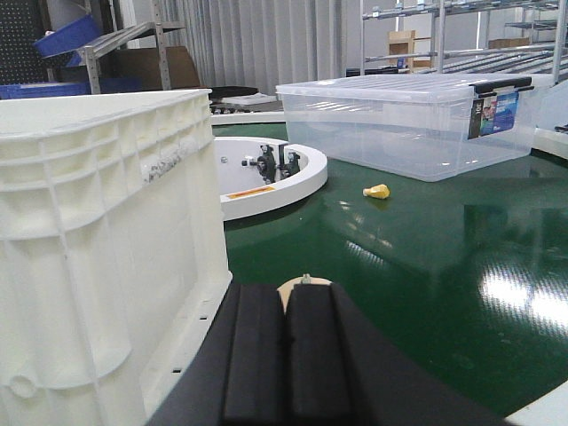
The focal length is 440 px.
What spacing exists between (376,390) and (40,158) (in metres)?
0.195

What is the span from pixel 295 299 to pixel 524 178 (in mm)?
853

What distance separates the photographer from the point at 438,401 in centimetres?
7.0

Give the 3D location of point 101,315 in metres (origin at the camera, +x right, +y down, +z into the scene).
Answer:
(-0.105, 0.067, 0.254)

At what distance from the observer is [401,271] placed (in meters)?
0.523

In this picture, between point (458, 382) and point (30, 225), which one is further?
point (458, 382)

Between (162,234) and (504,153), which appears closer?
(162,234)

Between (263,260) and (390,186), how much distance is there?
0.366 m

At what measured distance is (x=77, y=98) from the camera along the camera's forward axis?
18.73 inches

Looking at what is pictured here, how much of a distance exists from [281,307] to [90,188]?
169 millimetres

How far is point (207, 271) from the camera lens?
481 mm

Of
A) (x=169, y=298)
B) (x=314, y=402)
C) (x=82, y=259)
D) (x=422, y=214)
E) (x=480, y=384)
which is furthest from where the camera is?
(x=422, y=214)

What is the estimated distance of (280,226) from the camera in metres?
0.686

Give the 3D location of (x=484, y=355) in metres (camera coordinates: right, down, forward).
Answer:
(0.170, 0.132, 0.374)

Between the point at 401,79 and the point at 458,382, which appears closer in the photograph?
the point at 458,382

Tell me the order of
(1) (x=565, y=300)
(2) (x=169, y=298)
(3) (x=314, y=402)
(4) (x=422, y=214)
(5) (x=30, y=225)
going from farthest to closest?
(4) (x=422, y=214)
(1) (x=565, y=300)
(2) (x=169, y=298)
(5) (x=30, y=225)
(3) (x=314, y=402)

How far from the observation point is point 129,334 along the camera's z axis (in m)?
0.277

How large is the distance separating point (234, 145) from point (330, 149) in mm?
292

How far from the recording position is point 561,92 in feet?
4.687

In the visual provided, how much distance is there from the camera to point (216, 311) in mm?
441

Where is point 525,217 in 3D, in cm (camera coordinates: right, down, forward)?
(35.6, 2.7, 64.8)

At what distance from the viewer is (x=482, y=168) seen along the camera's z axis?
914 millimetres

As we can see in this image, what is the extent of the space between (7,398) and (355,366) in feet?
0.853
